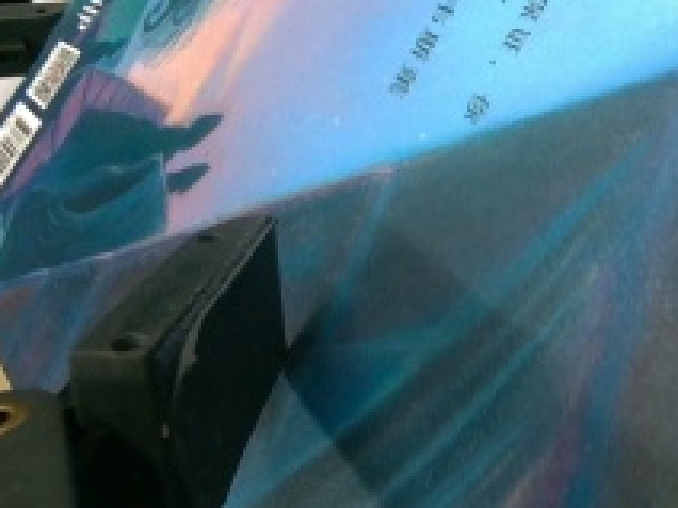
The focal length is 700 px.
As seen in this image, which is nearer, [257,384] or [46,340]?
[257,384]

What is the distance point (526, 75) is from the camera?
0.09 m

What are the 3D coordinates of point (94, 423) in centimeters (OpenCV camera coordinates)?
(-2.2, 1.6, 7.1)

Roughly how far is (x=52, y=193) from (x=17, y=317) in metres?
0.03

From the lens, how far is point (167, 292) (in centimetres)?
8.0

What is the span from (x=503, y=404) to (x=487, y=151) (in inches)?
1.24

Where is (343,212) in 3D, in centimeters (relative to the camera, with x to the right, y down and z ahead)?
(0.1, -0.6, 10.2)

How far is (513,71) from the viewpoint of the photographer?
8.7 cm

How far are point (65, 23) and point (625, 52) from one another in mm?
206

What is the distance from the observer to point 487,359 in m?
0.08

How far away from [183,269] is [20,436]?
2.4 cm

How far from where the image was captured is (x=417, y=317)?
0.09 m

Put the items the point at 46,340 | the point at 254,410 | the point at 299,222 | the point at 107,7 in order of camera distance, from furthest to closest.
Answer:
1. the point at 107,7
2. the point at 46,340
3. the point at 299,222
4. the point at 254,410

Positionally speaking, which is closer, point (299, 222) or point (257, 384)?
point (257, 384)

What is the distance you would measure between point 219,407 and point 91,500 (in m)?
0.01

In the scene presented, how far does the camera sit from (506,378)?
2.99 inches

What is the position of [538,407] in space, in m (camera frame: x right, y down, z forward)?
(0.021, 0.016, 0.072)

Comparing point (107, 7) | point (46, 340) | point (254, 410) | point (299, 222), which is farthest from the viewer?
point (107, 7)

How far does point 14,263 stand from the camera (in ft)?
0.66

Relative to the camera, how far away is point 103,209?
17.9 cm

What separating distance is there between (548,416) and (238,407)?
0.04m

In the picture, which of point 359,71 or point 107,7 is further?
point 107,7

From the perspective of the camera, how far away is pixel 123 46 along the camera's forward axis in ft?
0.67
